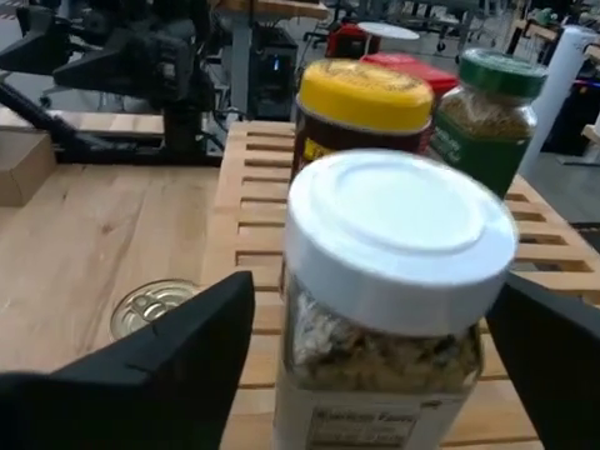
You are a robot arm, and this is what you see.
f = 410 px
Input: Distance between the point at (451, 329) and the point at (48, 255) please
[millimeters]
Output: The distance is about 474 millimeters.
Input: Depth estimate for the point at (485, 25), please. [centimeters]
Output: 383.6 centimeters.
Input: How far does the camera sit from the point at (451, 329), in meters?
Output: Maybe 0.068 meters.
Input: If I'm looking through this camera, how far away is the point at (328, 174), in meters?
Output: The camera is 0.079 meters from the point at (328, 174).
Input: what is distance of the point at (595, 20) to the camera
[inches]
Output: Its depth is about 102.1 inches.
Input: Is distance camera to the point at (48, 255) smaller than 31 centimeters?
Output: No.
